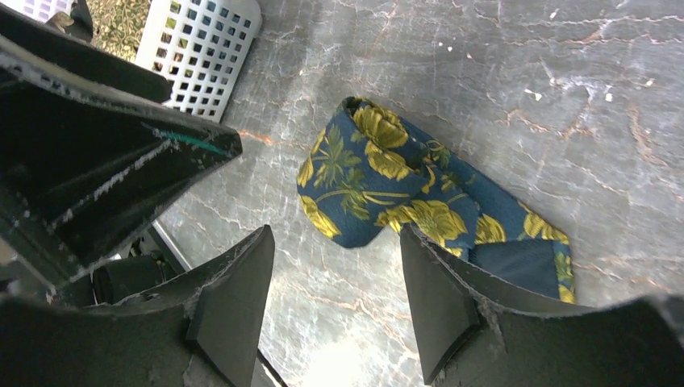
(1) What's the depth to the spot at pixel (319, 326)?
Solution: 27.7 centimetres
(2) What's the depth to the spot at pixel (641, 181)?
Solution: 16.6 centimetres
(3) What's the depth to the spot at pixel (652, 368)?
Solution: 3.5 centimetres
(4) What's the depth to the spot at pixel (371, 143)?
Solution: 16.4 centimetres
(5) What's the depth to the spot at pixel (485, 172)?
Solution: 20.6 centimetres
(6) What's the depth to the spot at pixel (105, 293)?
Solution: 32.9 centimetres
